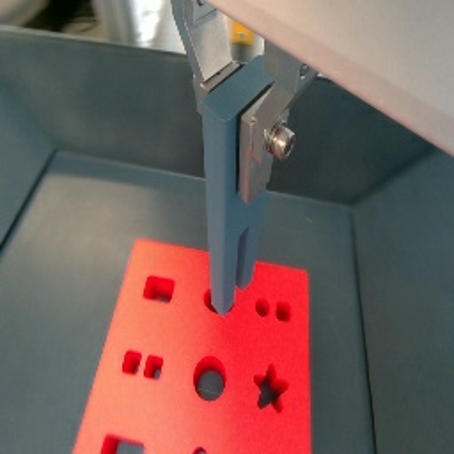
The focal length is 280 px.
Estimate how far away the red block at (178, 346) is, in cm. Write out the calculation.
True size: about 22.5 cm
Opposite edges: (105, 346), (307, 346)
Apparent size = 307 - 105 = 202 px
Distance from the camera = focal length * true size / apparent size = 280 * 22.5 / 202 = 31.2 cm
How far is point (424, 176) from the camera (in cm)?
37.7
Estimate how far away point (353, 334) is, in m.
0.370
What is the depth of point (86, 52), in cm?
39.4
